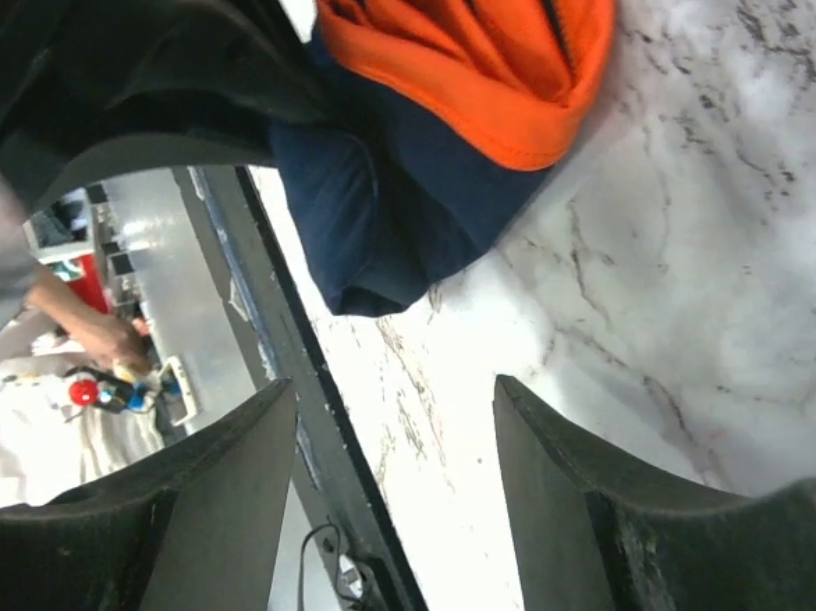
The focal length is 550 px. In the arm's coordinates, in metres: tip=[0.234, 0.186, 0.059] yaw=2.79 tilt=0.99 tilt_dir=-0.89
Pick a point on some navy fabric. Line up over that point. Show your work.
Navy fabric: at (398, 203)
Where the gripper would land: (517, 339)
Offset right in the image ≈ -0.032 m
Offset up in the image ≈ 0.041 m
Image right, in the arm's axes = (cos(yaw), sin(yaw)) = (cos(2.79), sin(2.79)) = (-0.939, 0.344)
Image up, in the arm's axes = (-sin(yaw), cos(yaw)) = (-0.344, -0.939)
Move = offset right × image right + offset up × image up = -0.032 × (-0.939, 0.344) + 0.041 × (-0.344, -0.939) = (0.016, -0.050) m
New position = tip + move = (0.234, 0.186) + (0.016, -0.050) = (0.250, 0.136) m
Length of the move = √(0.016² + (-0.050)²) = 0.052 m
Lined up to begin with (within 0.02 m)? 0.052 ≥ 0.02, so no
